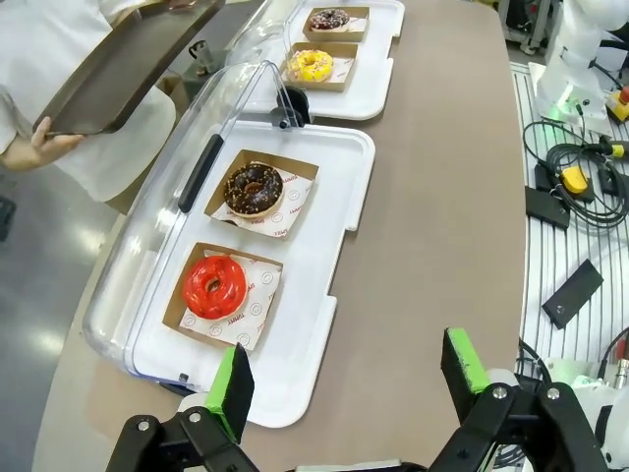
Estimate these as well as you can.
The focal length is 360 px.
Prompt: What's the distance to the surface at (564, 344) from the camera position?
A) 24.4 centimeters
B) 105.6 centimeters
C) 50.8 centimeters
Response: C

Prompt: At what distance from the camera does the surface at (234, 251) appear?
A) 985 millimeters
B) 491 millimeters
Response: B

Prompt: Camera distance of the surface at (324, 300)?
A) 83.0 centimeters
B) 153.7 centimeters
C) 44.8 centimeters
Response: C

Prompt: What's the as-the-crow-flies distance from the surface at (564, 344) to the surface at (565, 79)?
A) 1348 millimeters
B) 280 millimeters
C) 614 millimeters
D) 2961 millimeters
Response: C

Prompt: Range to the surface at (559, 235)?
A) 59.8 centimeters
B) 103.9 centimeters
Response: A

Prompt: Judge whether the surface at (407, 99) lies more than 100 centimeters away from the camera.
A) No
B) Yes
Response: A

